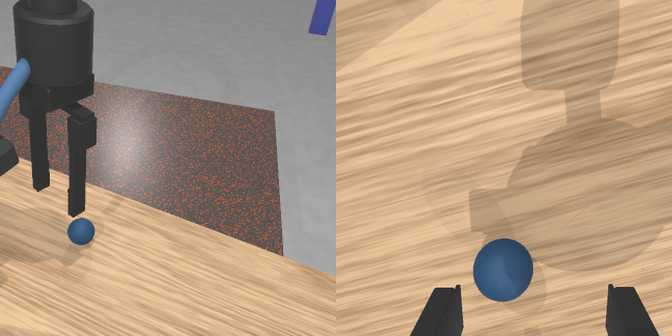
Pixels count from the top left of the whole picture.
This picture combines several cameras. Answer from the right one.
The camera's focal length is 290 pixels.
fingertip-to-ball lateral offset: 0.6 in to the left
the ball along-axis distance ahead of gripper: 1.4 in
